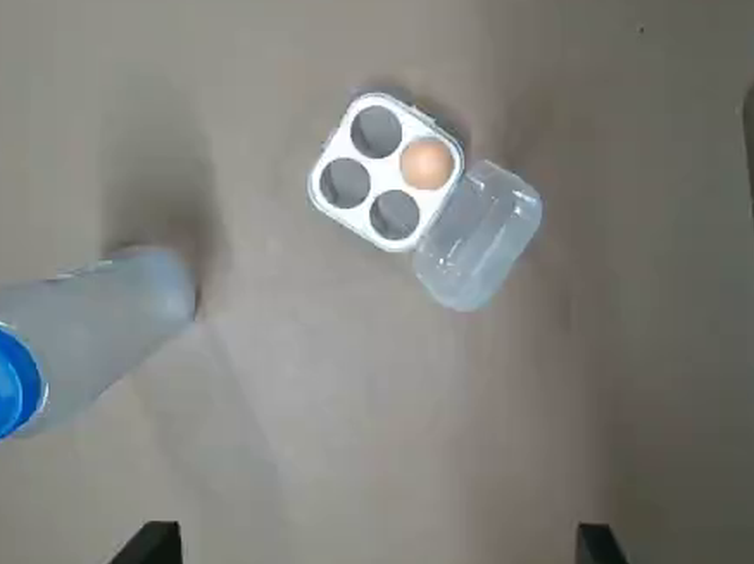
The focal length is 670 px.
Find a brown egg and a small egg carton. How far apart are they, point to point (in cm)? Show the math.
Brown egg: at (425, 159), depth ≈ 50.5 cm
Small egg carton: at (359, 187), depth ≈ 54.6 cm
Difference in the image plane ≈ 5.5 cm
Depth difference = 54.6 − 50.5 = 4.1 cm
Distance = √(difference in the image plane² + depth difference²) = √(5.5² + 4.1²) = 6.9 cm
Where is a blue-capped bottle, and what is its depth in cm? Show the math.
Location: (30, 350)
Opposite edges: (11, 286), (75, 413)
Apparent size = √((75 − 11)² + (413 − 286)²) = 142 px
Real size ≈ 8.1 cm
Depth = focal length × real size ÷ apparent size = 670 × 8.1 ÷ 142 = 38.2 cm
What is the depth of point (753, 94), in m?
0.547
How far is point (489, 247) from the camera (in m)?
0.446
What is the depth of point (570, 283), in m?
0.582
